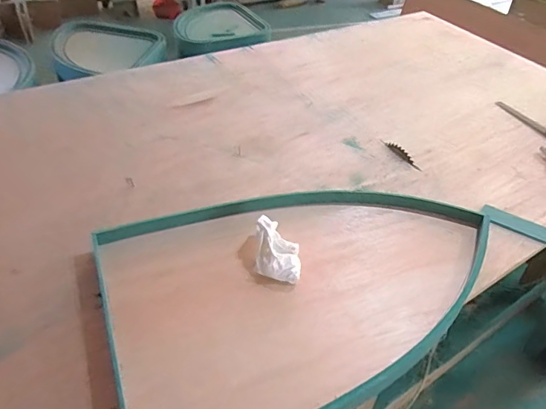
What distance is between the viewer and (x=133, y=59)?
2.233 meters

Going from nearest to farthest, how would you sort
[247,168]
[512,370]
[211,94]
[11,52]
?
[247,168]
[211,94]
[512,370]
[11,52]

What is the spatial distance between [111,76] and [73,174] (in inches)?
16.04

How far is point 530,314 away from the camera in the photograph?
1584mm

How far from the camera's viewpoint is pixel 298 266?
2.804 ft

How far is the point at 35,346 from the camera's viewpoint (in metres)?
0.773

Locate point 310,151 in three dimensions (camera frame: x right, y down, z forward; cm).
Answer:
(10.2, -14.1, 118.4)

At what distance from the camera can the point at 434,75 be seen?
1533 millimetres

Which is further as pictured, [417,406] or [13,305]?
[417,406]

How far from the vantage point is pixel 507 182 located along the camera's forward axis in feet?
3.694

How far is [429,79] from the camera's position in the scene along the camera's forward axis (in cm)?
151.4

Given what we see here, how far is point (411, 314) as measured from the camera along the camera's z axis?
2.655ft

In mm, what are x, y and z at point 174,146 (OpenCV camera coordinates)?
(-250, -150, 1174)

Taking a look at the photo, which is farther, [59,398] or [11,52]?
[11,52]

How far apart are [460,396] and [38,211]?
1374 mm

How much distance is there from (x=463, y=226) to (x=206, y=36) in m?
2.003

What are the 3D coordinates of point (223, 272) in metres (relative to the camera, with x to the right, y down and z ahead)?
(-0.093, 0.130, 0.869)

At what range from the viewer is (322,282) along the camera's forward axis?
86.3 cm

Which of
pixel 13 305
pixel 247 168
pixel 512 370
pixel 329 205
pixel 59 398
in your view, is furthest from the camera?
pixel 512 370

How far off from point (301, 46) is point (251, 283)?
3.632ft

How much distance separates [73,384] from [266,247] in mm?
375

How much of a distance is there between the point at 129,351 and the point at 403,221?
60.4 centimetres

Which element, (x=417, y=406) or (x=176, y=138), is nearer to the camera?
(x=176, y=138)
